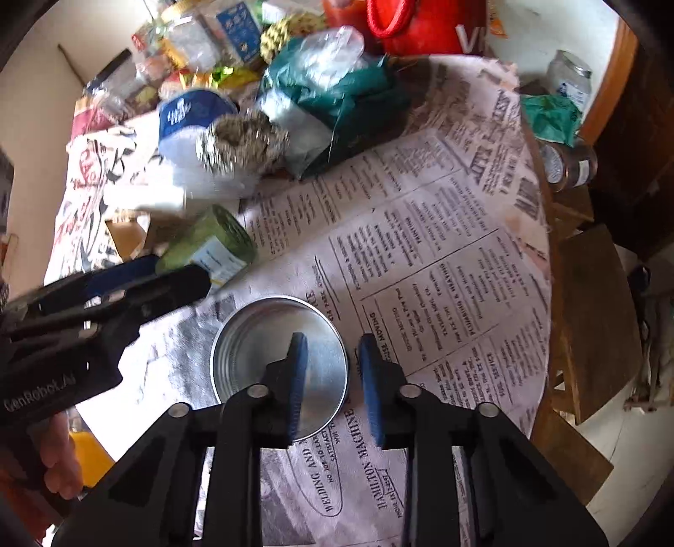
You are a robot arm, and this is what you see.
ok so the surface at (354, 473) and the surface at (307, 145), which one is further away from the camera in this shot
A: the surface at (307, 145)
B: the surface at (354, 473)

A

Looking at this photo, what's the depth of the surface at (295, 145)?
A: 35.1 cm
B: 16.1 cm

B

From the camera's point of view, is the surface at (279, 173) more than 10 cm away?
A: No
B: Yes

B

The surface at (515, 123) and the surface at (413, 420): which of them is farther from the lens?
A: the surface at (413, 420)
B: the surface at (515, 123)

B

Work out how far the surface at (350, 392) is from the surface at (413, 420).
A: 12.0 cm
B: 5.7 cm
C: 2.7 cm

B

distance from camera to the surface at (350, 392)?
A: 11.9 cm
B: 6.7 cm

A

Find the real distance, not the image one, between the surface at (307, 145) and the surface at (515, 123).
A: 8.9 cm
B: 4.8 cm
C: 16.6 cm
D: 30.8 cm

C

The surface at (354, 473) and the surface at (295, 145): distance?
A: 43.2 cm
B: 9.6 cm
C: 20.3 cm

C

